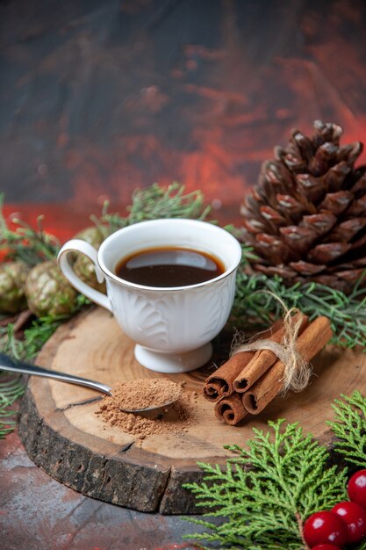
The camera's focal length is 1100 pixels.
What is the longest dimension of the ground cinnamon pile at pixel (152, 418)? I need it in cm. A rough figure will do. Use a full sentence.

The longest measurement of the ground cinnamon pile at pixel (152, 418) is around 6 cm.

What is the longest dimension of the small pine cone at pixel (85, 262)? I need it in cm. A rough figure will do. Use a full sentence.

The longest measurement of the small pine cone at pixel (85, 262) is around 4 cm.

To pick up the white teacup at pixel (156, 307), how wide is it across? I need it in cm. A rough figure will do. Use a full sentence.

In reality, the white teacup at pixel (156, 307) is 8 cm wide.

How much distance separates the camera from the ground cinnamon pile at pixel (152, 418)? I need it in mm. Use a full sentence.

The ground cinnamon pile at pixel (152, 418) sits 629 mm from the camera.

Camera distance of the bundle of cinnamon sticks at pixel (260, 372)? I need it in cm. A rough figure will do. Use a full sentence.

From where the picture was taken, the bundle of cinnamon sticks at pixel (260, 372) is about 63 cm away.

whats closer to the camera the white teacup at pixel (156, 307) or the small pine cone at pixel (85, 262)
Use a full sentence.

Comparing the white teacup at pixel (156, 307) with the small pine cone at pixel (85, 262), the nearer to the camera is the white teacup.

